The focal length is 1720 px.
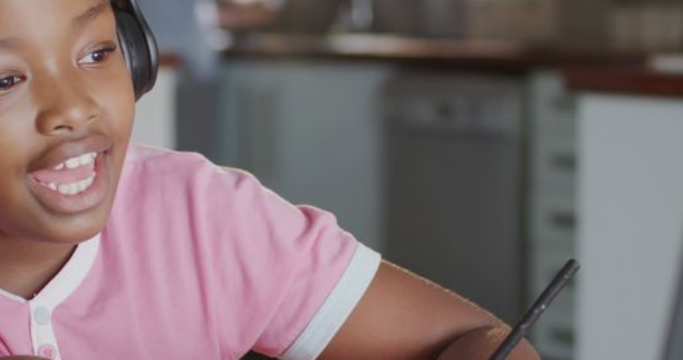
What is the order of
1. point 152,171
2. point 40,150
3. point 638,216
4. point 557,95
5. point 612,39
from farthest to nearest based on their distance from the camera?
point 612,39 > point 557,95 > point 638,216 > point 152,171 > point 40,150

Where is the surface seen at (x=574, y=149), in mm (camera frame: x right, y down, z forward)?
(580, -75, 4308)

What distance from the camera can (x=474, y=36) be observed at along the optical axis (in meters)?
5.46

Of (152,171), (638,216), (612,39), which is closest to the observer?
(152,171)

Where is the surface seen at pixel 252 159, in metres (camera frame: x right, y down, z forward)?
(-0.29, -0.06, 5.54)

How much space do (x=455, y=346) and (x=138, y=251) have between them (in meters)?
0.25

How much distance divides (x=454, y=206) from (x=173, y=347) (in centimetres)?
348

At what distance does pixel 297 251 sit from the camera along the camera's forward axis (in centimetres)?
132

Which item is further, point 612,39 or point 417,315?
point 612,39

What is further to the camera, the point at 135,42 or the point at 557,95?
the point at 557,95

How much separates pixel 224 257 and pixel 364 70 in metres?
3.80

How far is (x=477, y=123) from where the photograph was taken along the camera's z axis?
15.2 ft

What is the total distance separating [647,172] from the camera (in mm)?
3142

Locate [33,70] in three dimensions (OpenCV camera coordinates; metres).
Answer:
(-0.20, -0.07, 1.13)

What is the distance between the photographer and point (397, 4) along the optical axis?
230 inches

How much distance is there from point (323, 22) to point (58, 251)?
489 cm

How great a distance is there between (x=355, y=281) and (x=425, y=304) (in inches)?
2.2

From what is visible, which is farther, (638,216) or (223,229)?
(638,216)

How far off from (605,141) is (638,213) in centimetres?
15

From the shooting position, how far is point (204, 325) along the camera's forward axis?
51.9 inches

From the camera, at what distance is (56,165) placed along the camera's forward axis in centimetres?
115

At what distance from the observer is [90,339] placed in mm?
1258

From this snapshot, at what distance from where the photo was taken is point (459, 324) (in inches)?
50.4
